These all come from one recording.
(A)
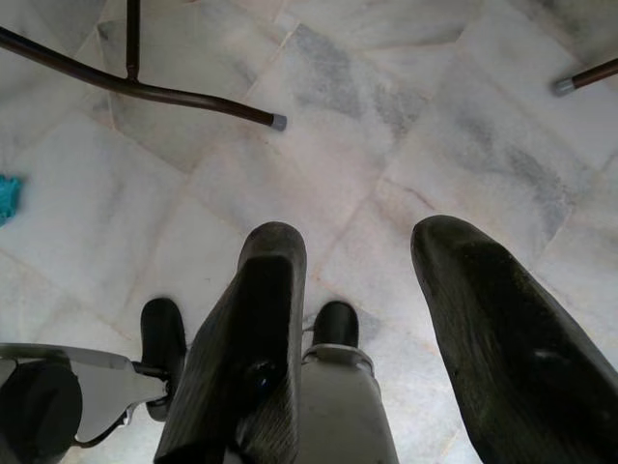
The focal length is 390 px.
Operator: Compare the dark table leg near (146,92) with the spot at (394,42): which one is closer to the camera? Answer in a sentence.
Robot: The dark table leg near (146,92) and the spot at (394,42) differ in depth, and the closer of them is the dark table leg near (146,92).
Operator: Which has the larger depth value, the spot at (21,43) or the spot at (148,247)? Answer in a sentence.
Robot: Of the spot at (21,43) and the spot at (148,247), the camera is farther from the spot at (148,247).
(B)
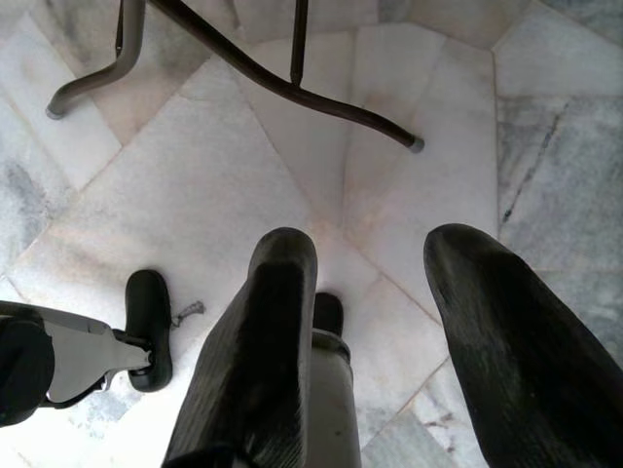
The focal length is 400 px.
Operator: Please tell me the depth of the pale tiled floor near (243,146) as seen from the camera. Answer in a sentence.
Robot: The distance between the lens and the pale tiled floor near (243,146) is 25.6 inches.
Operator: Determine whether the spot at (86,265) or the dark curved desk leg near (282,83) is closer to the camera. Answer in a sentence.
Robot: Out of the spot at (86,265) and the dark curved desk leg near (282,83), closest to the camera is the dark curved desk leg near (282,83).
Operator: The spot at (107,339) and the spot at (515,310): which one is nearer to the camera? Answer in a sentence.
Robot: From the camera's viewpoint, the closer of the spot at (107,339) and the spot at (515,310) is the spot at (515,310).
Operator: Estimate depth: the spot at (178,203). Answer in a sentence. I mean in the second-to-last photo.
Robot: The spot at (178,203) is at a depth of 26.3 inches.
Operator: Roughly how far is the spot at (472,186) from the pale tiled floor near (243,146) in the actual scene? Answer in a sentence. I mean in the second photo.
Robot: The distance from the spot at (472,186) to the pale tiled floor near (243,146) is 14.8 inches.
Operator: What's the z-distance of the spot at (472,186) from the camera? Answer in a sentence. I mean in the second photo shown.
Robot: Relative to the camera, the spot at (472,186) sits at a depth of 25.0 inches.
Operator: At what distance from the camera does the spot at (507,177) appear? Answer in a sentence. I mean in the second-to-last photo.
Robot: From the lens, the spot at (507,177) is about 25.1 inches away.
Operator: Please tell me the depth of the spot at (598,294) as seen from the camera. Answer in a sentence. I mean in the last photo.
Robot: The distance between the lens and the spot at (598,294) is 24.4 inches.
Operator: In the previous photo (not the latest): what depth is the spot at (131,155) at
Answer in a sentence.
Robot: The distance between the lens and the spot at (131,155) is 26.9 inches.
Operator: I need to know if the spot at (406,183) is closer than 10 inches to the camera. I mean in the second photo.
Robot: no
